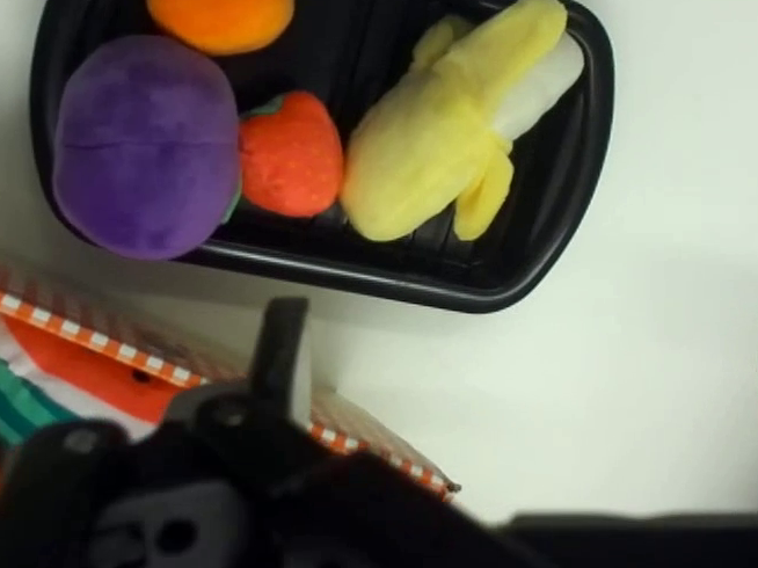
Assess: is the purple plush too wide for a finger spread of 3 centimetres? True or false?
true
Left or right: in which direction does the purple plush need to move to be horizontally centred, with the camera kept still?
right
